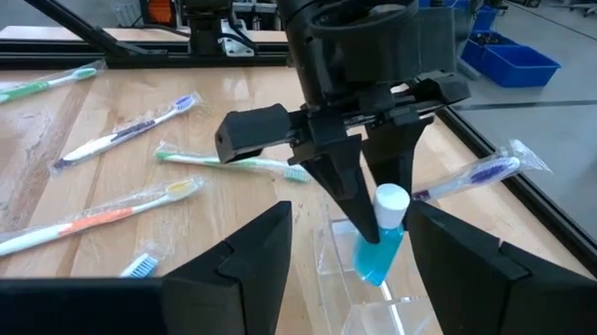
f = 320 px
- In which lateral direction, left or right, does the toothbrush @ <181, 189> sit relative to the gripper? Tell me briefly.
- Going by the photo, left.
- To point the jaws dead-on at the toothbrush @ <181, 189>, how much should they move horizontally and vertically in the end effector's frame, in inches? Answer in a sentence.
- It's 6.1in left and 3.6in down.
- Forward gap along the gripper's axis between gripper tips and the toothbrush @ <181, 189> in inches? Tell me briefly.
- Something like 8.0in.
